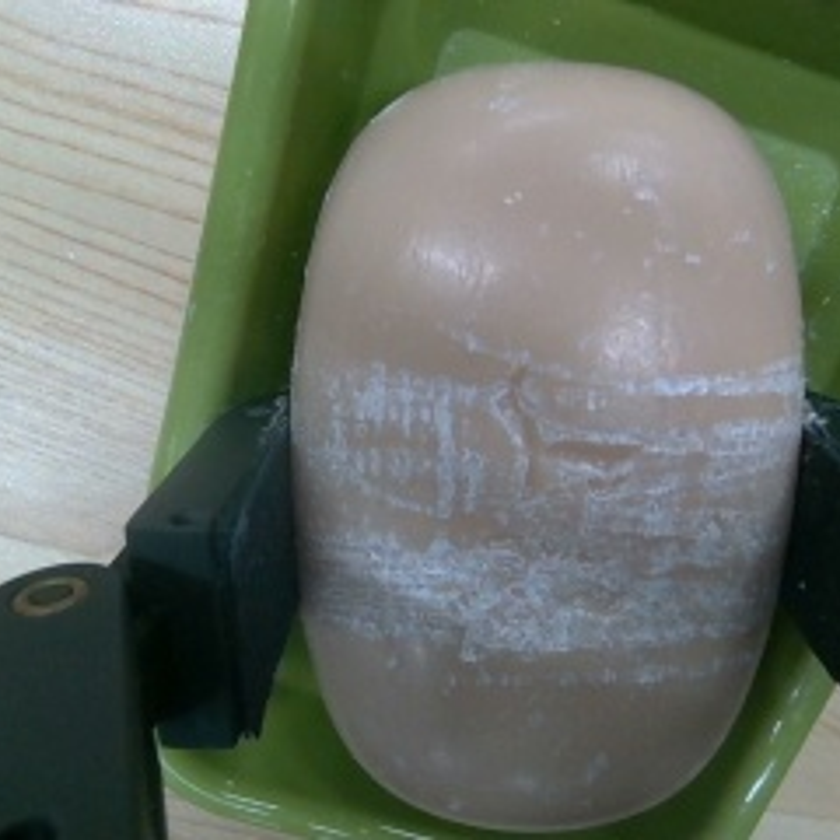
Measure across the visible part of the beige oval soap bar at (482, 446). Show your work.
True size ≈ 5.3 cm
Edge pixels: (295, 446), (796, 446)
Apparent size = 796 − 295 = 501 px
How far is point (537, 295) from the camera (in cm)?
7.0
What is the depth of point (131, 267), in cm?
11.8
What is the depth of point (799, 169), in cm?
10.5
